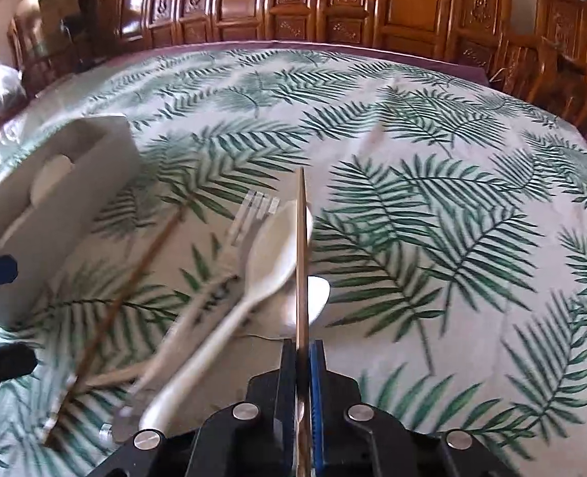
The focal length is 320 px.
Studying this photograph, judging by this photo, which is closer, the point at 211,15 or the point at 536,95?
the point at 536,95

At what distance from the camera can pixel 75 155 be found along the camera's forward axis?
0.283m

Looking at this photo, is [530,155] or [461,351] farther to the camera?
[530,155]

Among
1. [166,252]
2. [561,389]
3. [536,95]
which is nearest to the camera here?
[561,389]

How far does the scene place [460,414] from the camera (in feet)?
0.392

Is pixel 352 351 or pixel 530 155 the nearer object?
pixel 352 351

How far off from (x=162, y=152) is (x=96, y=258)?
0.134 m

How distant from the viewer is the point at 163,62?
1.887 feet

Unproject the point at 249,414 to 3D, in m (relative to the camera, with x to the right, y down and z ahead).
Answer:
(-0.012, 0.045, 0.071)

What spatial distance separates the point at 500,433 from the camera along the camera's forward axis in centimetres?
10.9

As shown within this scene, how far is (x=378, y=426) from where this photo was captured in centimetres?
6.7

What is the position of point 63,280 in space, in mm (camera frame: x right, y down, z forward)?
(-169, 26, 186)

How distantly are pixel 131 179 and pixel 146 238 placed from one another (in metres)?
0.087

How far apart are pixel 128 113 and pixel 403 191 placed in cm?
37.9

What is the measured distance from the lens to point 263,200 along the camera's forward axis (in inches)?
8.83

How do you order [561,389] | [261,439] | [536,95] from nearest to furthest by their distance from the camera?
[261,439] < [561,389] < [536,95]

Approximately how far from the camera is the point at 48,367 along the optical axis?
0.460ft

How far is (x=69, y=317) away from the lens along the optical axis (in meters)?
0.165

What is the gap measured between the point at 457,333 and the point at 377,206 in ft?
0.346

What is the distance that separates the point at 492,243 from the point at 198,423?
0.707ft

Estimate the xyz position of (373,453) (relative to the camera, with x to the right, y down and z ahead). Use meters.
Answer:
(0.018, 0.049, 0.059)

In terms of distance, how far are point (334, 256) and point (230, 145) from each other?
0.160m

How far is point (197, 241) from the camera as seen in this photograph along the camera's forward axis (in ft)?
0.665
